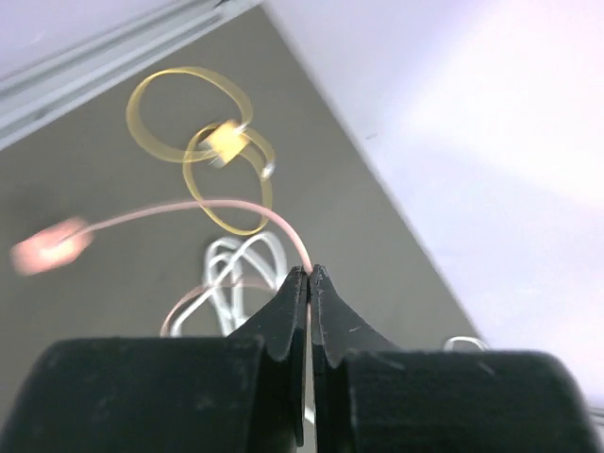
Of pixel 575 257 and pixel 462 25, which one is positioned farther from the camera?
pixel 575 257

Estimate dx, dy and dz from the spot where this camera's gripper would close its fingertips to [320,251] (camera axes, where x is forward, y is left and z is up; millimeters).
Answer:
(458, -21, -21)

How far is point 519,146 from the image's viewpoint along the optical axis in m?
0.549

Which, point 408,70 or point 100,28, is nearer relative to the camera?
point 100,28

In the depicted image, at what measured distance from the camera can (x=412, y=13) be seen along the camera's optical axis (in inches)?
19.76

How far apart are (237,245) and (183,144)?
15.1 centimetres

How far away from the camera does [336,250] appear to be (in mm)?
630

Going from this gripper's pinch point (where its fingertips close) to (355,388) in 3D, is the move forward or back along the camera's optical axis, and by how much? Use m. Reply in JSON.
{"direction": "back", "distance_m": 0.116}

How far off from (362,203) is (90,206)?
0.453 m

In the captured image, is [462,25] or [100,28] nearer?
[100,28]

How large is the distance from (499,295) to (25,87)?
87.1 cm

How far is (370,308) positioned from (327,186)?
231 millimetres

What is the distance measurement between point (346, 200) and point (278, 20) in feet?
1.072

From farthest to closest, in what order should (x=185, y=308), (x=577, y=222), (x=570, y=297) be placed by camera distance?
(x=570, y=297)
(x=577, y=222)
(x=185, y=308)

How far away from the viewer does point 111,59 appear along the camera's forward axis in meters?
0.456

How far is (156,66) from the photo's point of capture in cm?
47.3

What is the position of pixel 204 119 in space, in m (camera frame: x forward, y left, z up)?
(0.506, 0.141, 0.148)

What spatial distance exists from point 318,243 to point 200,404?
577mm

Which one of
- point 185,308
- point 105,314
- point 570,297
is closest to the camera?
point 105,314

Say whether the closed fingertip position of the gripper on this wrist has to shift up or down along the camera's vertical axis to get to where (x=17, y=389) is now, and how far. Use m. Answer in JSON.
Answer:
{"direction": "down", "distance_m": 0.131}

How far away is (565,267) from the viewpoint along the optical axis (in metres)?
0.651

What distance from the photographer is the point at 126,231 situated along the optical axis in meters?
0.419

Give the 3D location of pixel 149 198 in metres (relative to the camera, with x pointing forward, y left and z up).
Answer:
(0.442, 0.189, 0.034)

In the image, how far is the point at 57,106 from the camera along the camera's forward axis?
0.399m

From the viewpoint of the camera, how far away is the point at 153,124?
0.459m

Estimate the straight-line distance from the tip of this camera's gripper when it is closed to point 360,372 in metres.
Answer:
0.117

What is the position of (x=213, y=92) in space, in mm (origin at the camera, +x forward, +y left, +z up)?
(522, 132, 192)
